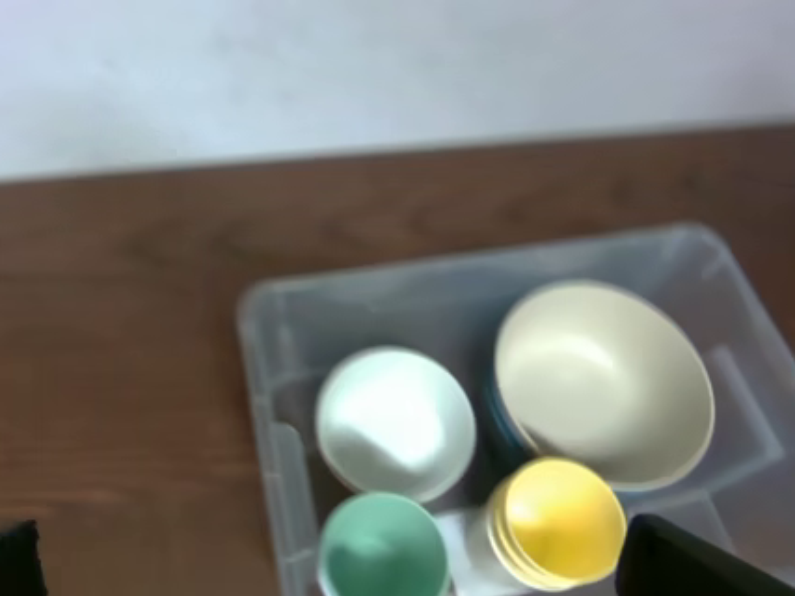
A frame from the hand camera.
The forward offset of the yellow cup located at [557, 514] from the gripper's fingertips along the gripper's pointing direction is 25.3 centimeters.
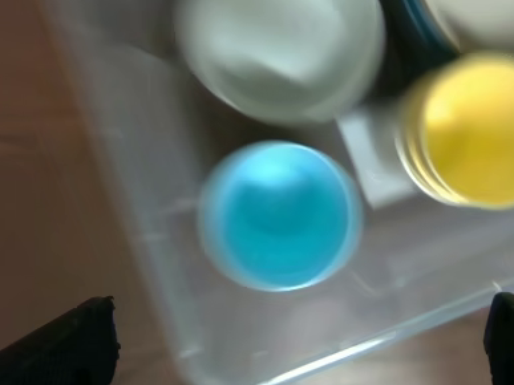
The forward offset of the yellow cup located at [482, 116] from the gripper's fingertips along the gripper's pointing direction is 18.6 centimeters.
